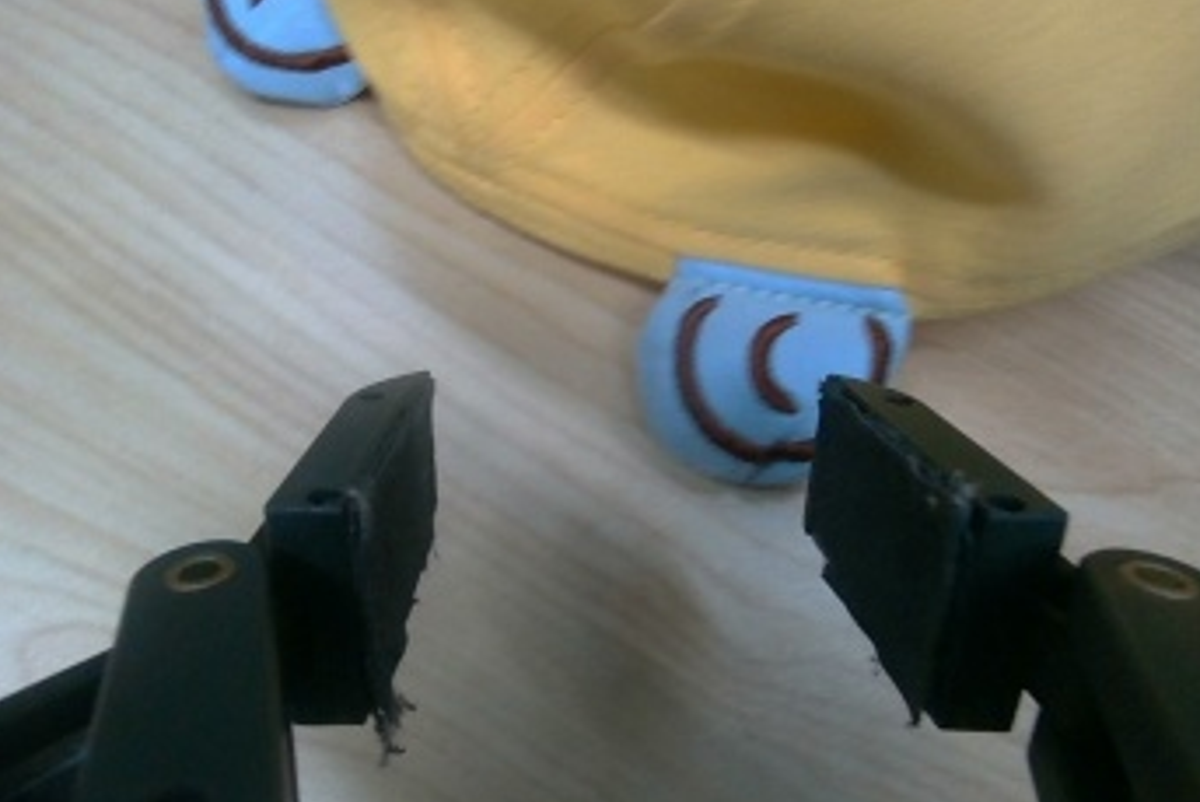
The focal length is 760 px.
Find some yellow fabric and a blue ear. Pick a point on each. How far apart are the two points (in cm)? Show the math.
Yellow fabric: pixel (960, 141), depth: about 11.0 cm
Blue ear: pixel (753, 334), depth: about 12.7 cm
Difference across the image: about 3.7 cm
Depth difference = 12.7 - 11.0 = 1.7 cm
Distance = sqrt(difference across the image^2 + depth difference^2) = sqrt(3.7^2 + 1.7^2) = 4.1 cm
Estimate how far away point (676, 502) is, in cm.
13.5
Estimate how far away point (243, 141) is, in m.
0.16
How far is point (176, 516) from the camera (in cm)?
12.6
